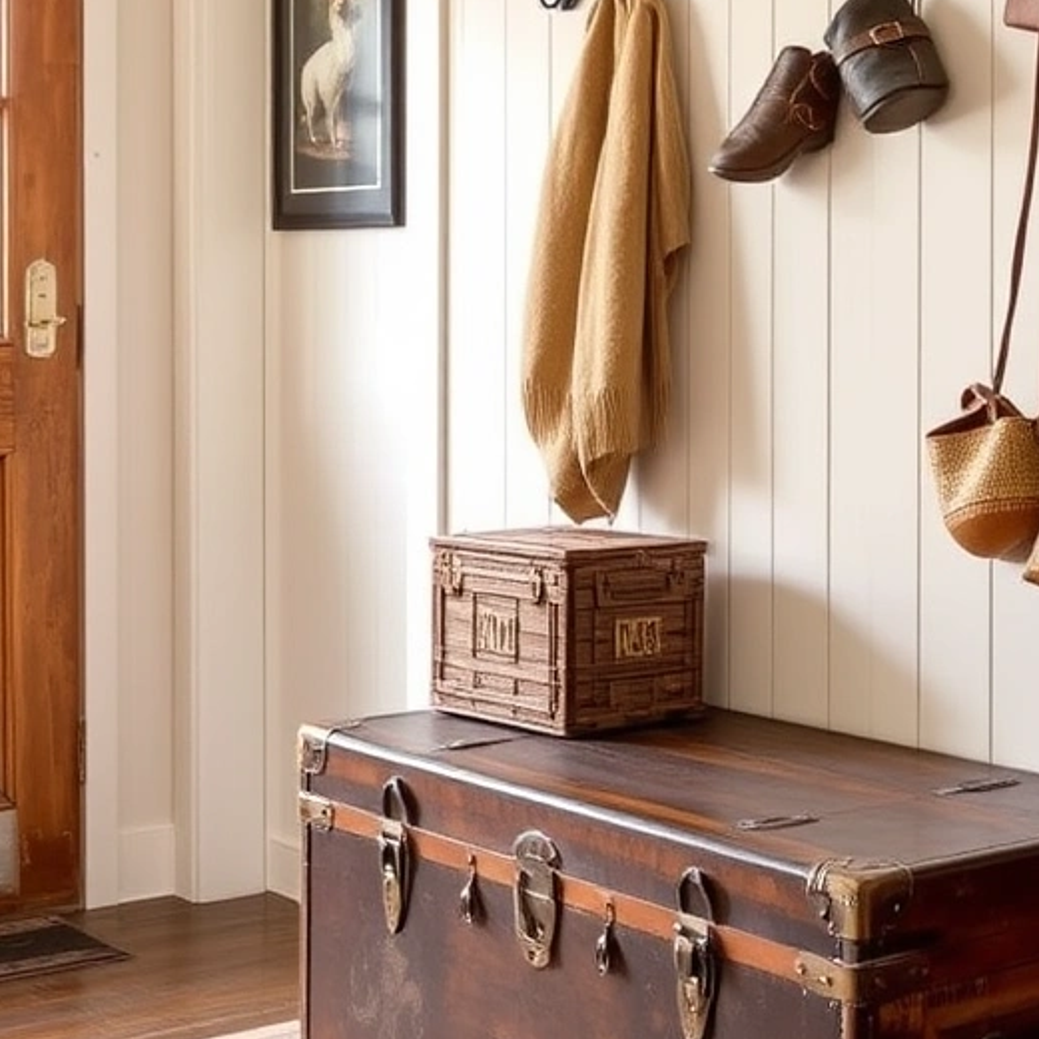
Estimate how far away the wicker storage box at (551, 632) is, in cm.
304.9
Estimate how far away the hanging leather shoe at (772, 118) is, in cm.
298.6
